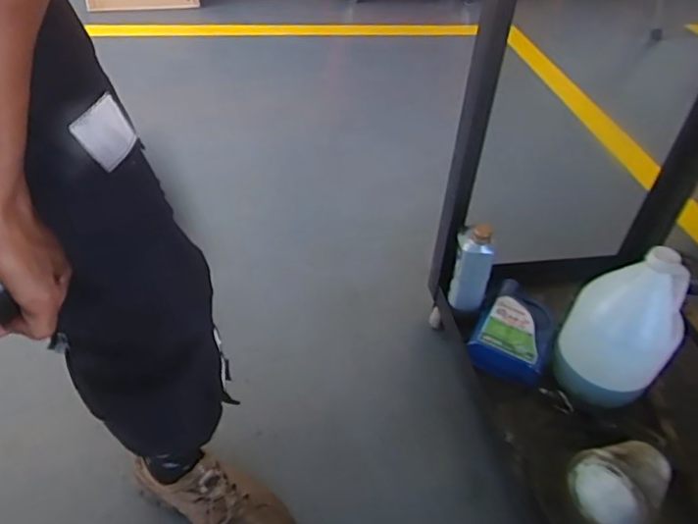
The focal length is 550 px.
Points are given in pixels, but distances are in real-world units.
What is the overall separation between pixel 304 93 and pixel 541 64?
999mm

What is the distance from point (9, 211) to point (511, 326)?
0.86 meters

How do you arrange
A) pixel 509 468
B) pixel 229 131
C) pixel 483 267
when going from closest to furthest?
pixel 509 468 → pixel 483 267 → pixel 229 131

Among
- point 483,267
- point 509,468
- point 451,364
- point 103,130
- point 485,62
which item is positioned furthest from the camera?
point 451,364

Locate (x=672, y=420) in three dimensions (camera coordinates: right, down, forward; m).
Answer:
(0.582, 0.285, 0.990)

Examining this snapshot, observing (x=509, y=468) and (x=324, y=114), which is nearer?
(x=509, y=468)

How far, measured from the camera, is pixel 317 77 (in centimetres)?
223.0

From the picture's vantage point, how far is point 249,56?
2352 mm

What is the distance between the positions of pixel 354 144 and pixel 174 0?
0.95 metres

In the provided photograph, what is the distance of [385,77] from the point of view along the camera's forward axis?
199.3cm

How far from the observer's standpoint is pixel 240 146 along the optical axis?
2.27m

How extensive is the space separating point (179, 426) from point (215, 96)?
2012 millimetres

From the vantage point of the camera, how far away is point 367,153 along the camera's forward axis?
1993mm

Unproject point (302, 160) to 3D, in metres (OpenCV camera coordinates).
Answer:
(-0.183, -0.398, 2.155)

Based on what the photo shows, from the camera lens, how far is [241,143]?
2.27 m

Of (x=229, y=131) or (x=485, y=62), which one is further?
(x=229, y=131)

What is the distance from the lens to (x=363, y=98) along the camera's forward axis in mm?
2060

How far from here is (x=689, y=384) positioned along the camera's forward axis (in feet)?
3.51

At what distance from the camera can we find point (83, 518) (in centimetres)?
83.8

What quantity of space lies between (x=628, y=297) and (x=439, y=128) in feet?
3.22

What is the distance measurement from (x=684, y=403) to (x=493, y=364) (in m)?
0.37

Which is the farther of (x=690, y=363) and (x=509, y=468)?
(x=690, y=363)

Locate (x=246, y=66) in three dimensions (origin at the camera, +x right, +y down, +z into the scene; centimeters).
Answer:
(-43.8, -83.7, 235.2)
